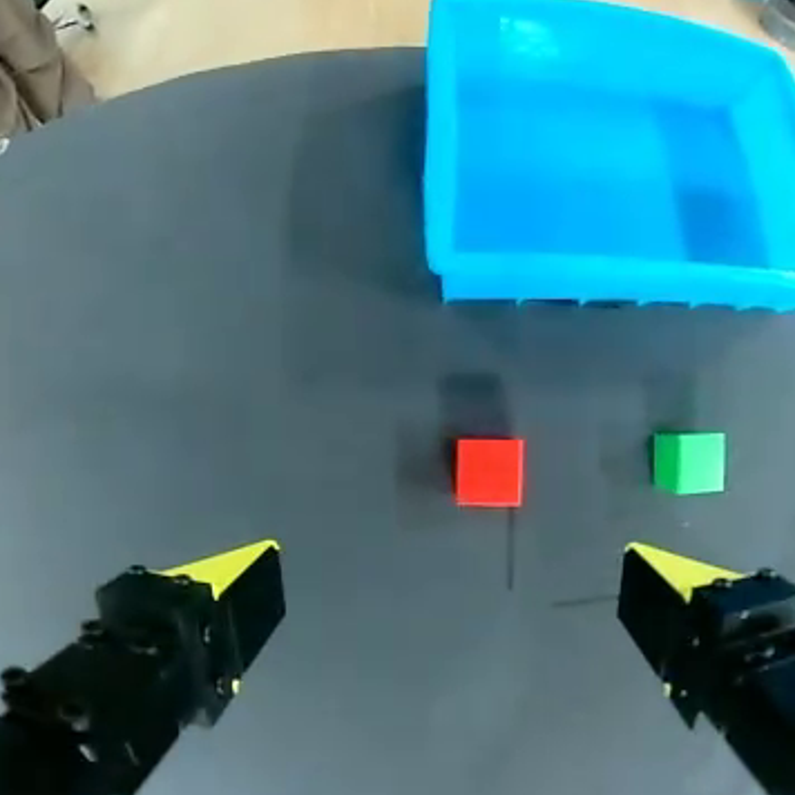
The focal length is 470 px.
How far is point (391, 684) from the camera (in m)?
0.219
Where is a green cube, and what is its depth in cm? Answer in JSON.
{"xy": [688, 458], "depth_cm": 20.7}
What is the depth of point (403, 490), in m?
0.230
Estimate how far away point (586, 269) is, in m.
0.174
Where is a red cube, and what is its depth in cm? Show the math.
Pixel: (485, 463)
Edge pixels: (456, 473), (521, 473)
Apparent span = 521 - 456 = 65 px
Physical span ≈ 2.9 cm
Distance from the camera = focal length · physical span / apparent span = 470 · 2.9 / 65 = 21.0 cm
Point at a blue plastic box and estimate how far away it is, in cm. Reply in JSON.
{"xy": [624, 155], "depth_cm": 24.9}
